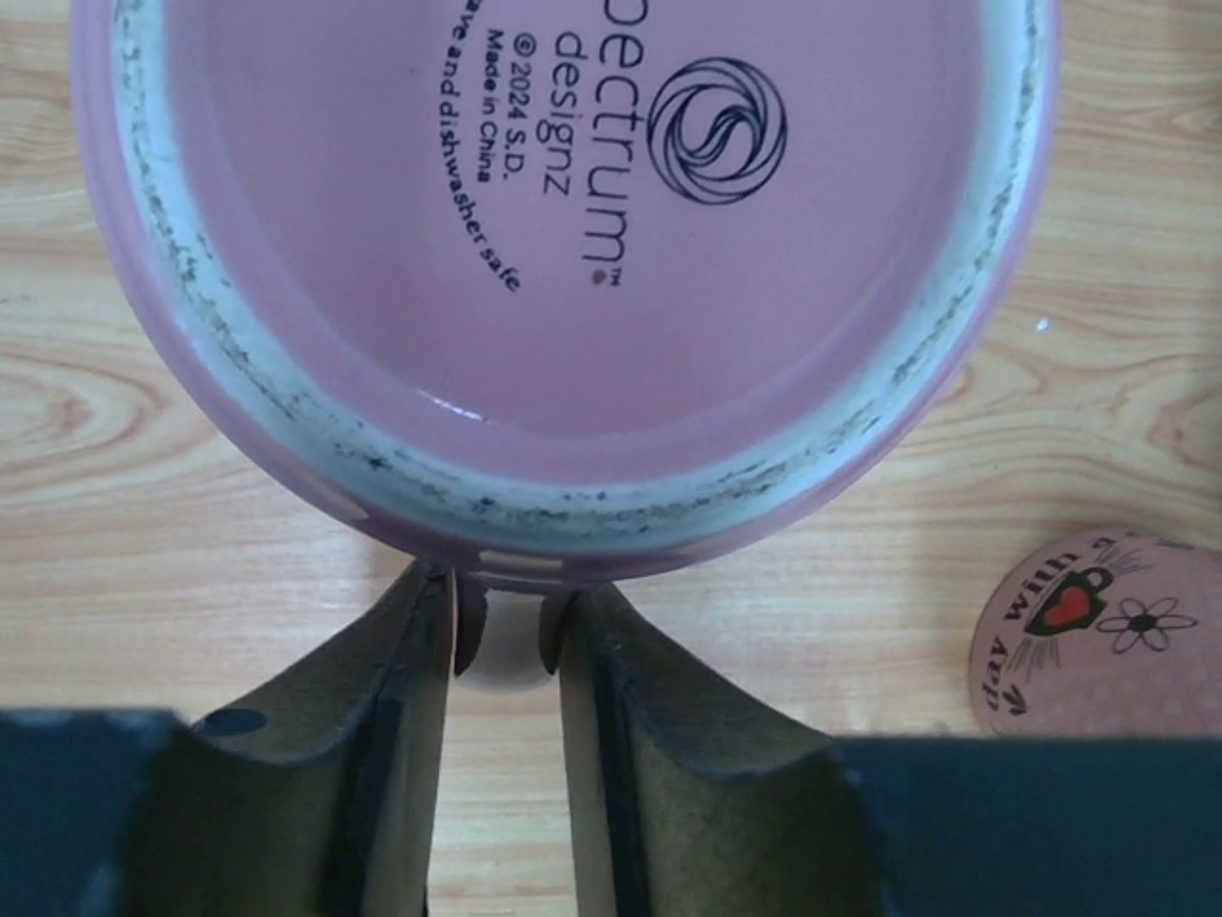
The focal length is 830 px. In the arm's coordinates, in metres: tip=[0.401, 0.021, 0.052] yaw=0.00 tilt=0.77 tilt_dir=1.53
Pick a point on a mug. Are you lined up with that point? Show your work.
Mug: pixel (560, 256)
Going straight down, the gripper lands at: (495, 519)
Offset right in the image ≈ 0.003 m
Offset up in the image ≈ 0.048 m
Image right, in the arm's axes = (cos(yaw), sin(yaw)) = (cos(0.00), sin(0.00)) = (1.000, 0.000)
Image up, in the arm's axes = (-sin(yaw), cos(yaw)) = (0.000, 1.000)
Move = offset right · image right + offset up · image up = 0.003 · (1.000, 0.000) + 0.048 · (0.000, 1.000) = (0.003, 0.048) m
New position = tip + move = (0.401, 0.021) + (0.003, 0.048) = (0.404, 0.069) m
Distance to move = √(0.003² + 0.048²) = 0.048 m
Lined up (within 0.02 m)? 0.048 ≥ 0.02, so no
